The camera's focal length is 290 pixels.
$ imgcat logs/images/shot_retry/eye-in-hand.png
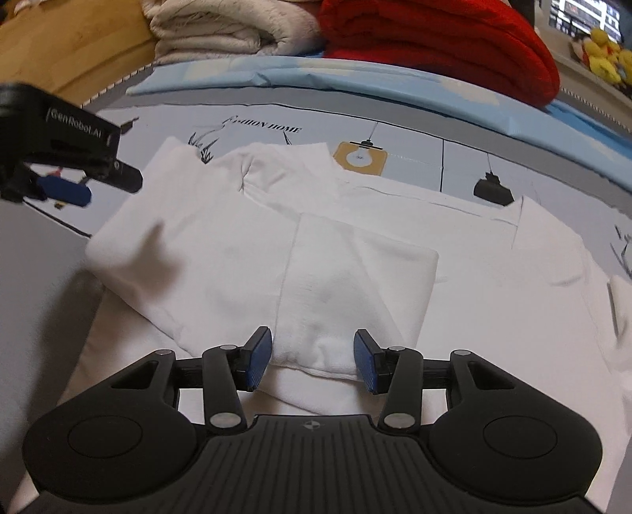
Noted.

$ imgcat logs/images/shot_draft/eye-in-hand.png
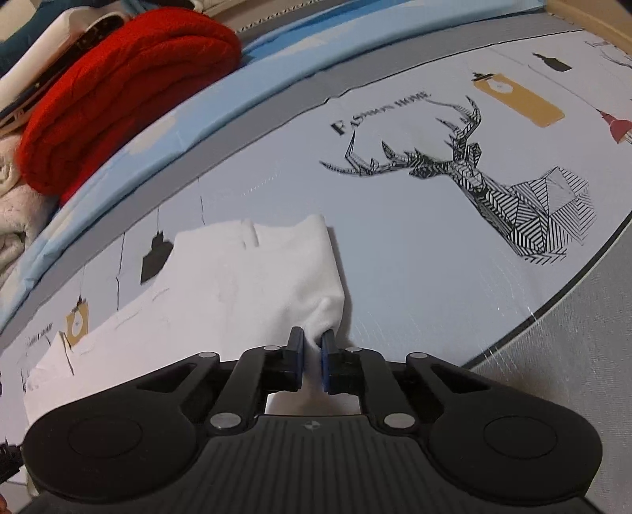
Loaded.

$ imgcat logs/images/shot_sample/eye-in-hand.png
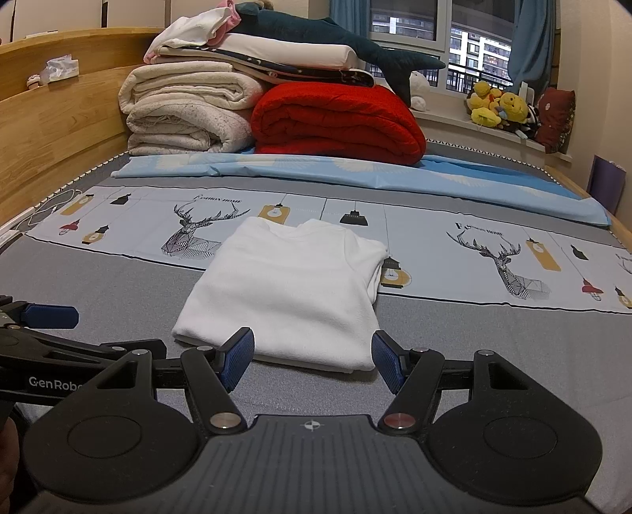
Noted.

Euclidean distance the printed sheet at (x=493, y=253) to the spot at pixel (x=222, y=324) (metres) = 0.509
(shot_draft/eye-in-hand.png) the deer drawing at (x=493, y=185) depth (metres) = 0.196
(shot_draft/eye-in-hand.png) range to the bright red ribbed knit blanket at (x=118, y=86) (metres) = 0.400
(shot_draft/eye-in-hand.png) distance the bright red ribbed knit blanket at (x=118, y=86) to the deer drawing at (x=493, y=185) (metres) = 0.624
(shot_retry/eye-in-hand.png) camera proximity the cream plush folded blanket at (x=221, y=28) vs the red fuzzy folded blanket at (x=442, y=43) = red fuzzy folded blanket
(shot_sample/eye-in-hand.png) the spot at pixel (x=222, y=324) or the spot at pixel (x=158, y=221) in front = spot at pixel (x=222, y=324)
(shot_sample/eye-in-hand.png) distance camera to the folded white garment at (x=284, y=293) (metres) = 0.341
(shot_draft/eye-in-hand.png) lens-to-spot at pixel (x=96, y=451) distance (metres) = 0.038
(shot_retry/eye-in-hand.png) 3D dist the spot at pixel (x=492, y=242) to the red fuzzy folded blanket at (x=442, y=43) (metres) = 0.501
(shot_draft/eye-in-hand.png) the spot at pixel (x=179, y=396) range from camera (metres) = 0.063
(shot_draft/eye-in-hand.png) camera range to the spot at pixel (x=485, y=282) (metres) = 0.165
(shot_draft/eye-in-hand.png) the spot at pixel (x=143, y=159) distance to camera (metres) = 0.413
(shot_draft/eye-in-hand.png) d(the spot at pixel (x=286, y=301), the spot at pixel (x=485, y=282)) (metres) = 0.125
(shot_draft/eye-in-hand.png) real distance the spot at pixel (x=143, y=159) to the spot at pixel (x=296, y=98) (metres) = 0.270
